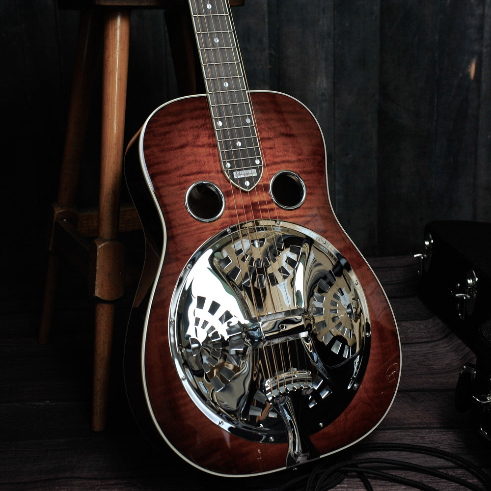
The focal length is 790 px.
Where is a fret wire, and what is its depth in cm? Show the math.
Position in the image: (242, 160)
Edge pixels: (224, 159), (260, 163)
Apparent size = √((260 − 224)² + (163 − 159)²) = 36 px
True size ≈ 5.0 cm
Distance from the camera = focal length × true size / apparent size = 790 × 5.0 / 36 = 109.7 cm
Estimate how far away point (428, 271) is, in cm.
146.1
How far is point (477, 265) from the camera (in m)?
1.241
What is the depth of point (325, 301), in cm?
103.8
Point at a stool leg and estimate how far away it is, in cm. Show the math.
Position in the image: (110, 187)
Edge pixels: (98, 428), (122, 10)
Apparent size = √((122 − 98)² + (428 − 10)²) = 419 px
True size ≈ 59.6 cm
Distance from the camera = focal length × true size / apparent size = 790 × 59.6 / 419 = 112.4 cm
